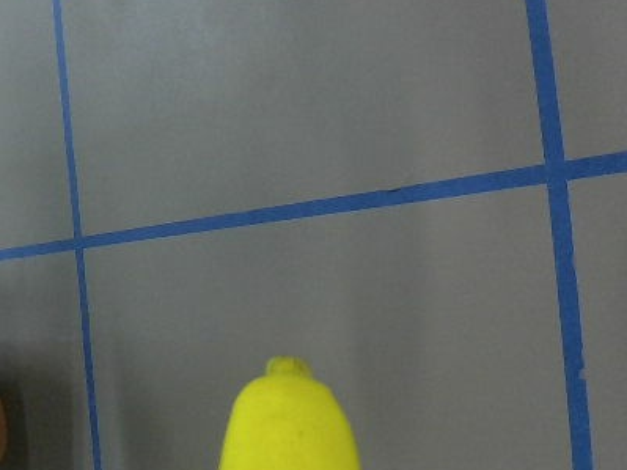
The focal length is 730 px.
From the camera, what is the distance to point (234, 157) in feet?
1.665

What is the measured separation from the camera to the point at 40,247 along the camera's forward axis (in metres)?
0.646

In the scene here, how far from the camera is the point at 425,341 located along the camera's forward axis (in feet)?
1.398

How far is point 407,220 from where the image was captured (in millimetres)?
431

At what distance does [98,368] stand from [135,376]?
0.158 ft

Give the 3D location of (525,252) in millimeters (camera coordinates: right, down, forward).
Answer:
(112, 9, 391)

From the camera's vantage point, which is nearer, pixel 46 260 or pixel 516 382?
pixel 516 382

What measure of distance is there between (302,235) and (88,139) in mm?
234

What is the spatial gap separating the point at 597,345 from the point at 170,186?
0.320 metres

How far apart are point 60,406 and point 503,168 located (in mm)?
448

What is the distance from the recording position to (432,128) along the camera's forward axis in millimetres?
420

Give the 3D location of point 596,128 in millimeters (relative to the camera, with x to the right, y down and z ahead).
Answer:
(140, -53, 369)

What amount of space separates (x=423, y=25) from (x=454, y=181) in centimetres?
9.1

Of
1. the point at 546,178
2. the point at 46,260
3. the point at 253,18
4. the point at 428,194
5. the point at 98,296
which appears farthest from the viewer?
the point at 46,260

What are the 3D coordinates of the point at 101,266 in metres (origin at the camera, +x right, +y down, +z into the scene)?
(-0.177, 0.026, 0.596)

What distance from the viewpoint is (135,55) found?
56.3 centimetres

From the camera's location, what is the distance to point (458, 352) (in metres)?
0.414

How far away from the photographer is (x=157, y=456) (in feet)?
1.849

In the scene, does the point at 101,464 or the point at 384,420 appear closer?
the point at 384,420

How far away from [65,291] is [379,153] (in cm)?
33.2

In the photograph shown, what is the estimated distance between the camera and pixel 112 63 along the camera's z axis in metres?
0.580

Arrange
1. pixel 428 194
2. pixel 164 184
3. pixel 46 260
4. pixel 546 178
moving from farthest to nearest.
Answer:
pixel 46 260 > pixel 164 184 > pixel 428 194 > pixel 546 178

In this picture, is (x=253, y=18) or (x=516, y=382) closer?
(x=516, y=382)
